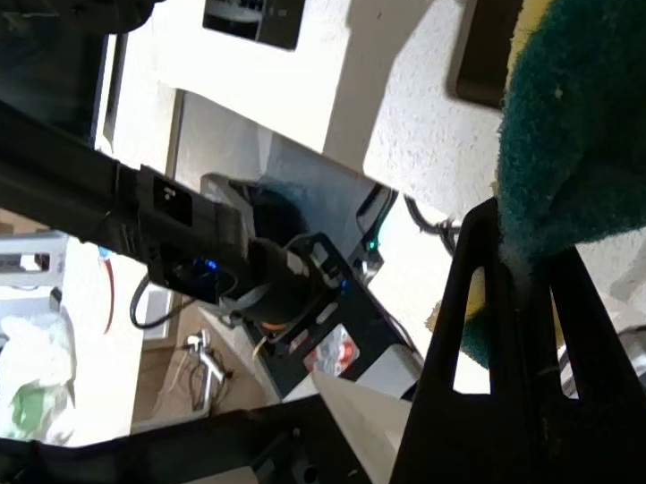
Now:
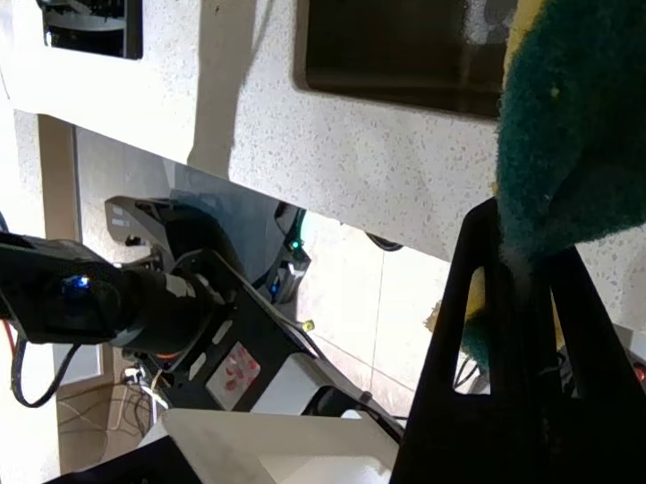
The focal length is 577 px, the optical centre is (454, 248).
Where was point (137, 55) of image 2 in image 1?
[290, 46]
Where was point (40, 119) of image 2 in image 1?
[177, 93]
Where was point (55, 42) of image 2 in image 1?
[206, 24]
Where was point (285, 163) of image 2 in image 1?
[423, 164]
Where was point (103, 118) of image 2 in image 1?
[247, 100]
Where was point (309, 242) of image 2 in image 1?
[384, 244]
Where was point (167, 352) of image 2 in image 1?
[274, 322]
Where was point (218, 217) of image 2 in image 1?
[301, 207]
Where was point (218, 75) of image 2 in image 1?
[369, 75]
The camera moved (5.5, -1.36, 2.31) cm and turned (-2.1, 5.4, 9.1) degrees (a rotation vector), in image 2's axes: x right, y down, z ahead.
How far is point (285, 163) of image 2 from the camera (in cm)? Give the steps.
Match in image 1: (423, 164)
Lens distortion: small
Without the rotation = (423, 164) rotated by (2.1, -5.4, -9.1) degrees = (353, 152)
Disparity in x = 353 - 285 = 68 px
Pixels from centre = 353 - 454 = -101 px
Depth = (focal length · move right - pixels from centre · move ahead) / disparity = (577 · 5.5 - (-101) · 2.31) / 68 = (3173.5 - (-233.31)) / 68 = 3406.81 / 68 = 50.1 cm
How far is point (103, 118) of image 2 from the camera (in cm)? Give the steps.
Match in image 1: (247, 100)
Lens distortion: small
Without the rotation = (247, 100) rotated by (2.1, -5.4, -9.1) degrees = (157, 112)
Disparity in x = 157 - 103 = 54 px
Pixels from centre = 157 - 454 = -297 px
Depth = (focal length · move right - pixels from centre · move ahead) / disparity = (577 · 5.5 - (-297) · 2.31) / 54 = (3173.5 - (-686.07)) / 54 = 3859.57 / 54 = 71.5 cm
